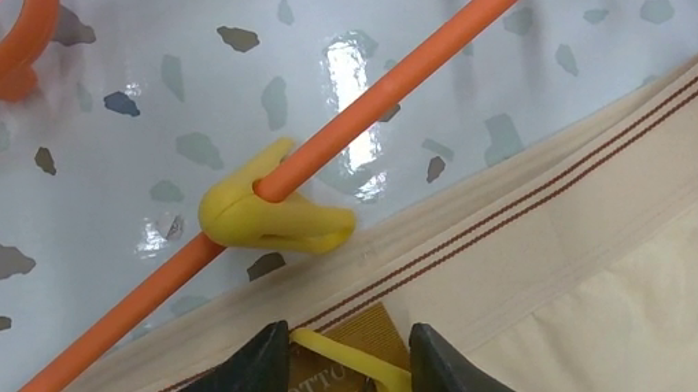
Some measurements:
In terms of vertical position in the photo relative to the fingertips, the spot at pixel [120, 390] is further down.
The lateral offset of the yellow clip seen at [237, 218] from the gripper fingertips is 2.2 centimeters left.
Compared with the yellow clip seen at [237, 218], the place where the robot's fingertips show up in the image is lower.
